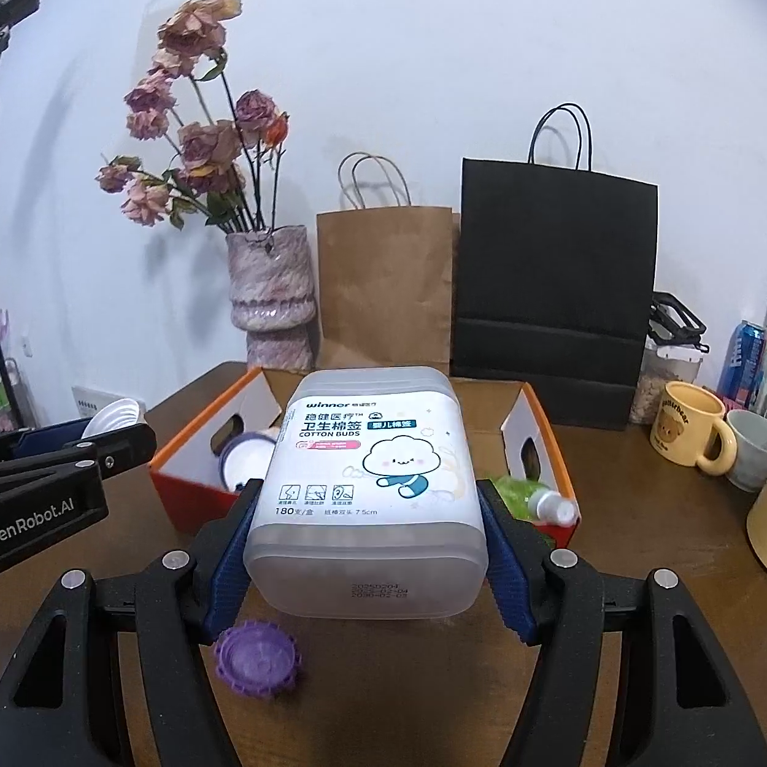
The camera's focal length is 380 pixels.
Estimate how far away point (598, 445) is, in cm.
40.3
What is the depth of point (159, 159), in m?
0.58
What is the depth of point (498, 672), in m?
0.18
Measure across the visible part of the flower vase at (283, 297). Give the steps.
True size ≈ 12.3 cm
Endpoints: (231, 301), (314, 296)
Size in pixels = √((314 - 231)² + (301 - 296)²) = 83 px
